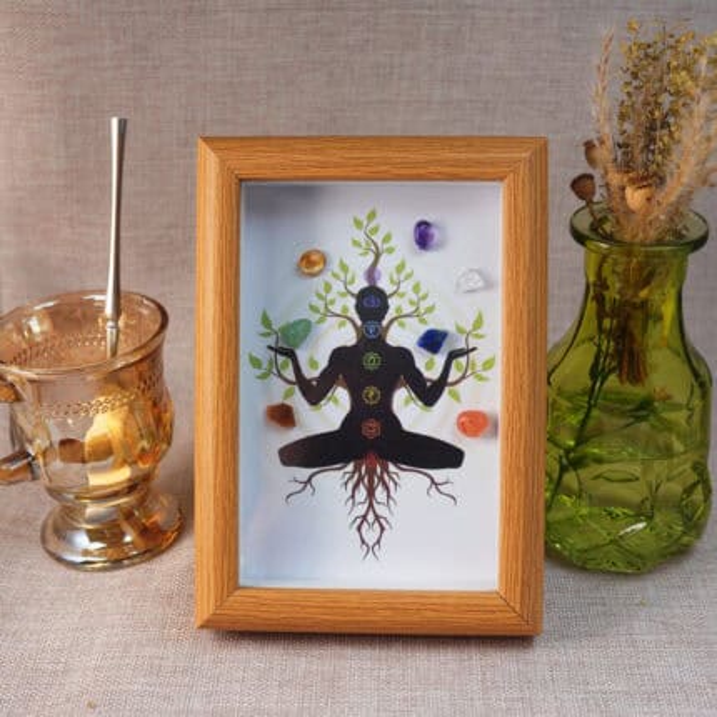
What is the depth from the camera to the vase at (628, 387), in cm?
50.0
